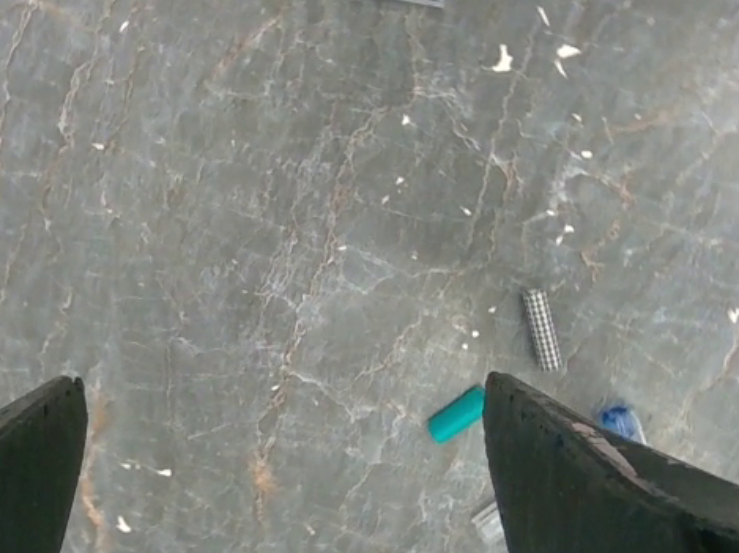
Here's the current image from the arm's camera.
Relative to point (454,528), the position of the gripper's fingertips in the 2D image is higher.
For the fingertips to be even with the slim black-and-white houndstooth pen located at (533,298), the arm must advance 110mm.
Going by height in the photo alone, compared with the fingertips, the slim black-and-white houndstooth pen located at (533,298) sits higher.
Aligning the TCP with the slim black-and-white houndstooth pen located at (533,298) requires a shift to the right.
